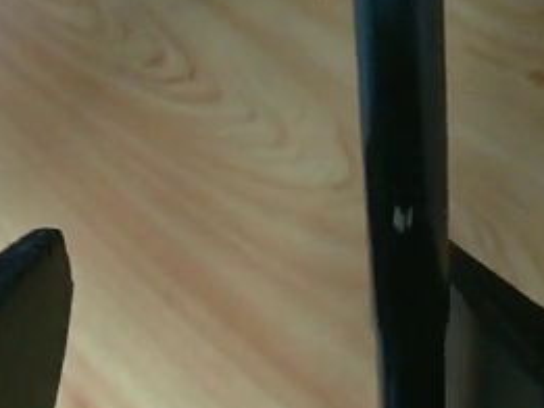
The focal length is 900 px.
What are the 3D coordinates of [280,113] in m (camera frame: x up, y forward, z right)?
(0.036, 0.353, 0.003)

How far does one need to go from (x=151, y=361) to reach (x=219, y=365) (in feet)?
0.09

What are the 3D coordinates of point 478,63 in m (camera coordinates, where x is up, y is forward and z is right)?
(0.054, 0.339, 0.078)

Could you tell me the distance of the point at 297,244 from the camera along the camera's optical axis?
0.33m

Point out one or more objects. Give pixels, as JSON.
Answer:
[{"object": "black shaft", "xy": [394, 71]}]

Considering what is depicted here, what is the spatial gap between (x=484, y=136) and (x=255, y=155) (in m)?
0.09

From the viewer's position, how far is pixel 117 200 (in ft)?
1.17

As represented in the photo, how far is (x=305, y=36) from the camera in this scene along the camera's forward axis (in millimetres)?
365

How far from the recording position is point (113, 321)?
33.7 cm

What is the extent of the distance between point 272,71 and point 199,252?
8.1cm

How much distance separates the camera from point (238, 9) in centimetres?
38.0

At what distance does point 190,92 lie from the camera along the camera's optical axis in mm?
369

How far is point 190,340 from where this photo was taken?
32.6cm

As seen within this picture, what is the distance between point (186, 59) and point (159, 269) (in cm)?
9.4

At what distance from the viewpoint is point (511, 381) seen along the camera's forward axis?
3.50 inches
